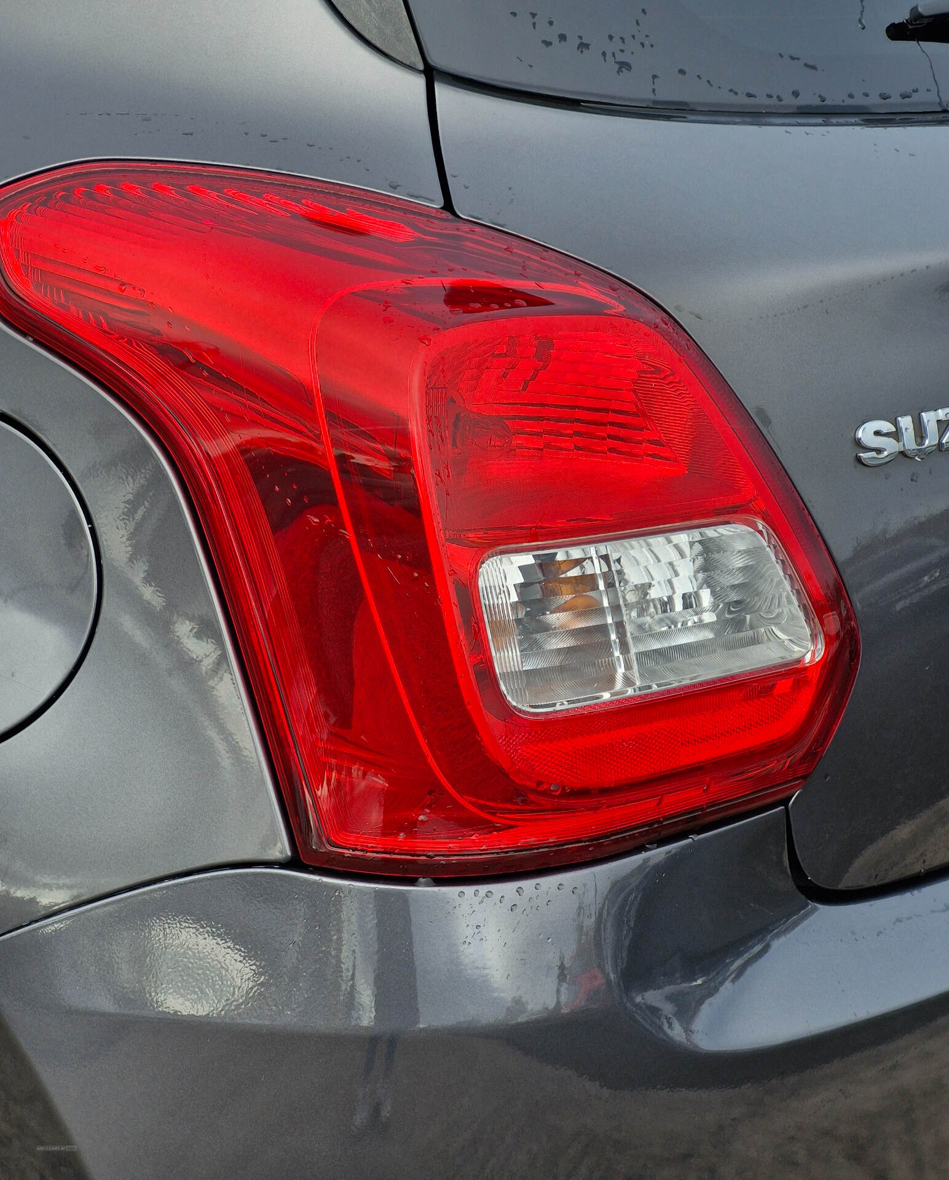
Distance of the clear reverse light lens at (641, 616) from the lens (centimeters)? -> Around 74.1 centimetres.
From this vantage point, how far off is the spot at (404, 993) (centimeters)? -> It's about 72.4 centimetres away.
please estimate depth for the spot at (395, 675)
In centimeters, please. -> It's 73.0 centimetres away.
